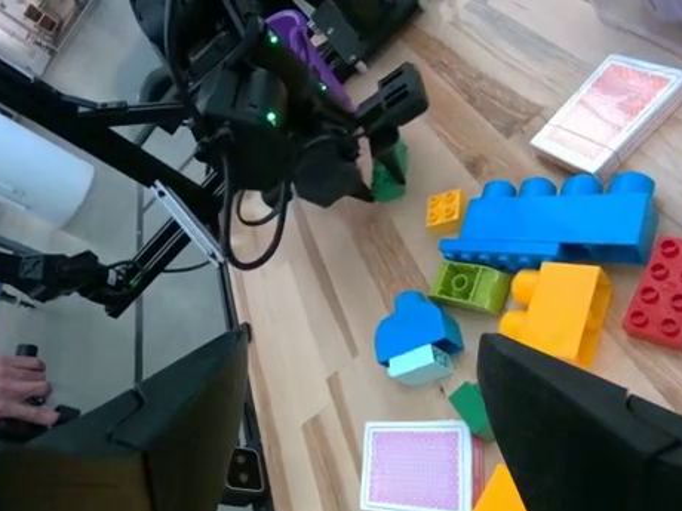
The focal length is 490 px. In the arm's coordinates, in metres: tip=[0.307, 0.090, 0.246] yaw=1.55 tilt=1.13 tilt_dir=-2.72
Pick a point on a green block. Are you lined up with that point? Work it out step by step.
Green block: at (472, 286)
Going straight down, the gripper lands at: (650, 498)
Gap right in the image ≈ -0.068 m
Gap up in the image ≈ 0.159 m
Image right, in the arm's axes = (cos(yaw), sin(yaw)) = (cos(1.55), sin(1.55)) = (0.021, 1.000)
Image up, in the arm's axes = (-sin(yaw), cos(yaw)) = (-1.000, 0.021)
Move = gap right · image right + gap up · image up = -0.068 · (0.021, 1.000) + 0.159 · (-1.000, 0.021) = (-0.160, -0.065) m
New position = tip + move = (0.307, 0.090) + (-0.160, -0.065) = (0.147, 0.025) m
Distance to move = √((-0.160)² + (-0.065)²) = 0.173 m
Lined up (within 0.02 m)? 0.173 ≥ 0.02, so no
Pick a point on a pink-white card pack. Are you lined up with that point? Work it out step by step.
Pink-white card pack: at (418, 476)
Going straight down, the gripper lands at: (650, 498)
Gap right in the image ≈ -0.136 m
Gap up in the image ≈ 0.026 m
Image right, in the arm's axes = (cos(yaw), sin(yaw)) = (cos(1.55), sin(1.55)) = (0.021, 1.000)
Image up, in the arm's axes = (-sin(yaw), cos(yaw)) = (-1.000, 0.021)
Move = gap right · image right + gap up · image up = -0.136 · (0.021, 1.000) + 0.026 · (-1.000, 0.021) = (-0.029, -0.135) m
New position = tip + move = (0.307, 0.090) + (-0.029, -0.135) = (0.278, -0.045) m
Distance to move = √((-0.029)² + (-0.135)²) = 0.138 m
Lined up (within 0.02 m)? 0.138 ≥ 0.02, so no
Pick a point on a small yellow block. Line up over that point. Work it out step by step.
Small yellow block: at (445, 205)
Going straight down, the gripper lands at: (650, 498)
Gap right in the image ≈ -0.075 m
Gap up in the image ≈ 0.244 m
Image right, in the arm's axes = (cos(yaw), sin(yaw)) = (cos(1.55), sin(1.55)) = (0.021, 1.000)
Image up, in the arm's axes = (-sin(yaw), cos(yaw)) = (-1.000, 0.021)
Move = gap right · image right + gap up · image up = -0.075 · (0.021, 1.000) + 0.244 · (-1.000, 0.021) = (-0.246, -0.070) m
New position = tip + move = (0.307, 0.090) + (-0.246, -0.070) = (0.061, 0.020) m
Distance to move = √((-0.246)² + (-0.070)²) = 0.256 m
Lined up before the move (within 0.02 m)? 0.256 ≥ 0.02, so no
